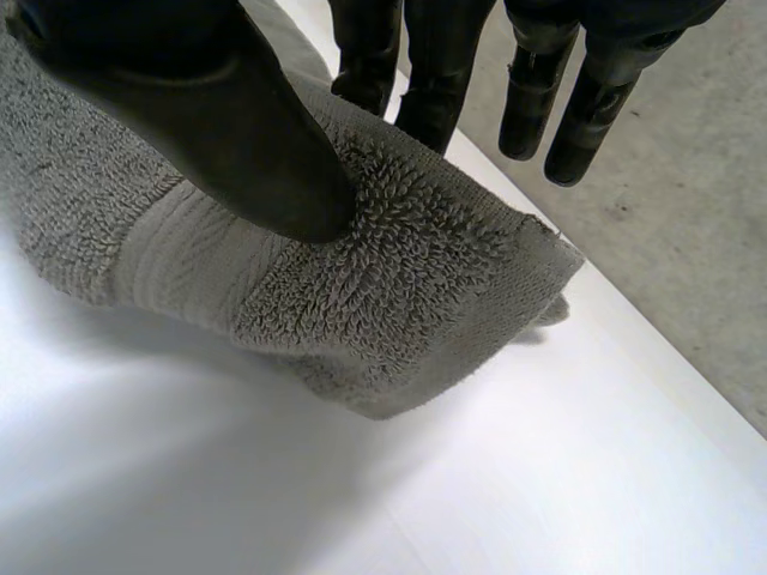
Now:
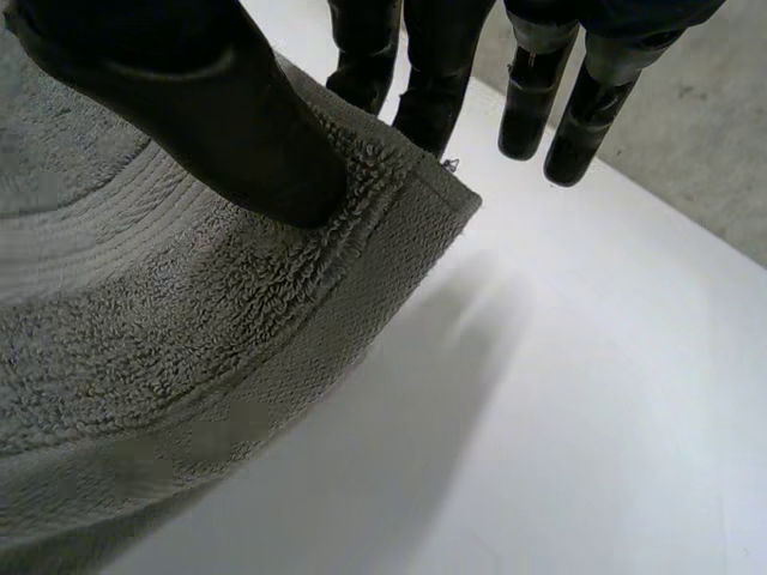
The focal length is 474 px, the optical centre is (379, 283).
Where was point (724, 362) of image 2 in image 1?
out of view
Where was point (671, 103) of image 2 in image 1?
[759, 319]
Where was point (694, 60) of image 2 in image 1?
out of view
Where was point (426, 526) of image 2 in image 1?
out of view
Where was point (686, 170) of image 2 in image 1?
[763, 385]
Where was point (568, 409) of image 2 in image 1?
out of view
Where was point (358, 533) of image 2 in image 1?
out of view
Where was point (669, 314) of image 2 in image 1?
[747, 553]
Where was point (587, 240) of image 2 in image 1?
[669, 448]
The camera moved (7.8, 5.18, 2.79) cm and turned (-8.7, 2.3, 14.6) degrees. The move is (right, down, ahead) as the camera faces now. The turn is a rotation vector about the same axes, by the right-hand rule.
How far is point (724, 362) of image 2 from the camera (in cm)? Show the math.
In image 1: out of view, so can't triangulate
Depth by eye ≈ 35.5 cm
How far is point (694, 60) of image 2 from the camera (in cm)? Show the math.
In image 1: out of view, so can't triangulate
Depth by eye ≈ 49.8 cm
